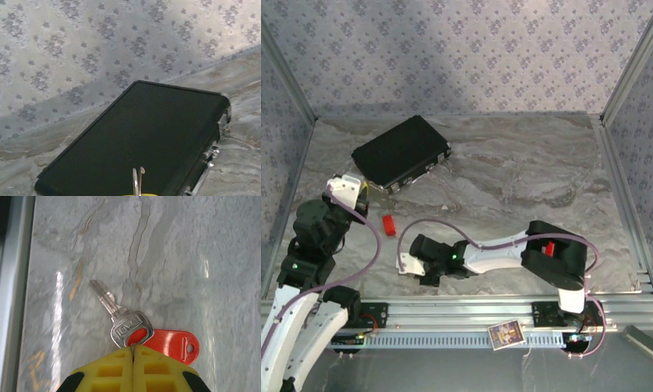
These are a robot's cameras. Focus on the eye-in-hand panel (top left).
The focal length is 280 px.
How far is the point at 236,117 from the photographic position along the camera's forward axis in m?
0.526

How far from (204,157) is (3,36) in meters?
0.439

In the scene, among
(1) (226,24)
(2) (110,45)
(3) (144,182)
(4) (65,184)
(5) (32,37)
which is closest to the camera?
(3) (144,182)

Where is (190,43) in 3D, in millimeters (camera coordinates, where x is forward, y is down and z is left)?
(670, -128, -143)

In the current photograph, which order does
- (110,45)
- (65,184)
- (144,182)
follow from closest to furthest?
(144,182), (65,184), (110,45)

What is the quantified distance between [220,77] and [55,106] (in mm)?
387

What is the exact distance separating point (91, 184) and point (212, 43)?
0.464 metres

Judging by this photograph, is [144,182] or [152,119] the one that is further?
[152,119]

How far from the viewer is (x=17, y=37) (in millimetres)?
562

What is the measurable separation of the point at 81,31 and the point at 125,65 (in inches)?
5.00

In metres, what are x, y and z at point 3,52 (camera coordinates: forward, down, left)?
(0.568, -0.093, 0.257)

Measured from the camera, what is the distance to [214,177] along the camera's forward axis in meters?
0.432

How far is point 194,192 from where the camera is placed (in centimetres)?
41.1

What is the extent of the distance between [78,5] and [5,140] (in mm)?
350

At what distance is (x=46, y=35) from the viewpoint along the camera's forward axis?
57.5 cm

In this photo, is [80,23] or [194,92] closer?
[194,92]

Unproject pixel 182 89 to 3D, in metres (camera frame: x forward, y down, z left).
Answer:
(0.519, -0.015, -0.096)

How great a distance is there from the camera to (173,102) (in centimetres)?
49.6

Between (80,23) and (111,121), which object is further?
(80,23)

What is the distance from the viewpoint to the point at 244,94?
57.3 centimetres

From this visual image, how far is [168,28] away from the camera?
637 mm

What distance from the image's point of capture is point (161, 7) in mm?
608

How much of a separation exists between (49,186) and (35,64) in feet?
0.944
